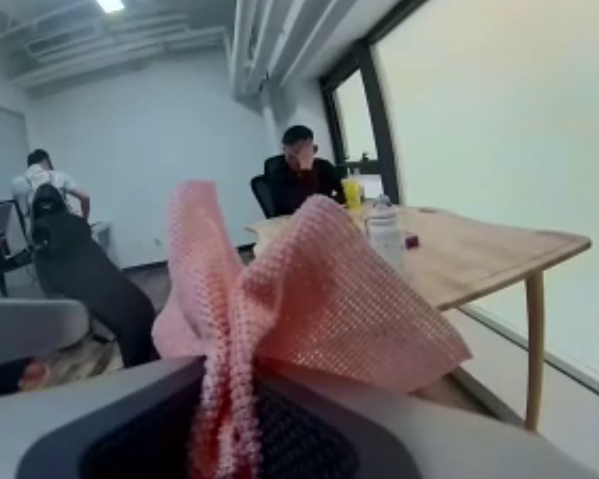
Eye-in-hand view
How far is pixel (141,250) from me, looking through this camera, in cm? Leave out the unit.
370
Please tell me whether the cloth @ (280,299) or pixel (510,279) is farther from the camera.
pixel (510,279)
